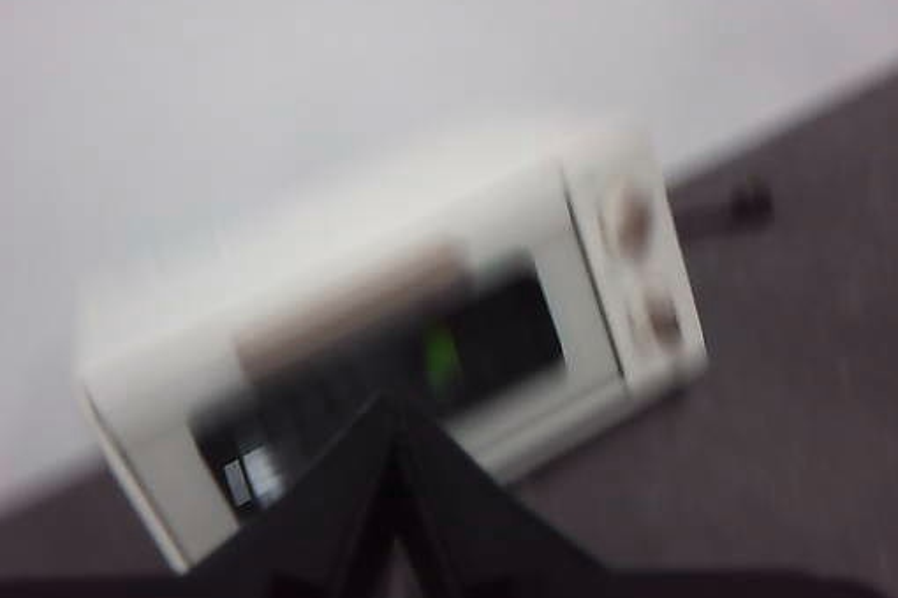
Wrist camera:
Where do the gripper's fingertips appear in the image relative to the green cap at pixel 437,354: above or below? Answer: Below
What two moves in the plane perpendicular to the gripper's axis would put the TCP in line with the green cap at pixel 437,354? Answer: 25 mm right, then 150 mm down
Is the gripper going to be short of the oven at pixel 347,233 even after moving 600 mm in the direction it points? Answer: No
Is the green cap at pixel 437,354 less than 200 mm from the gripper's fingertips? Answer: No
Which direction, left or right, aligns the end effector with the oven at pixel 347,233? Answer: Left
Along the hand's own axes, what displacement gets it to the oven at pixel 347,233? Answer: 29 mm left, then 81 mm down, then 347 mm forward
